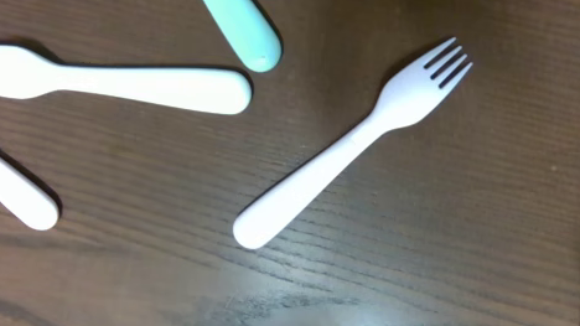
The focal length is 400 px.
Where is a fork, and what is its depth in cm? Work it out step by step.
Location: (424, 82)
Opposite edges: (237, 239), (461, 53)
Span in the image = sqrt((461 - 237)**2 + (239 - 53)**2) = 291 px
Actual span ~ 15.9 cm
Depth = focal length * actual span / span in the image = 400 * 15.9 / 291 = 21.9 cm
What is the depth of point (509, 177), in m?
0.223
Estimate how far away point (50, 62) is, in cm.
21.1
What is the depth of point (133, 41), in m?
0.212
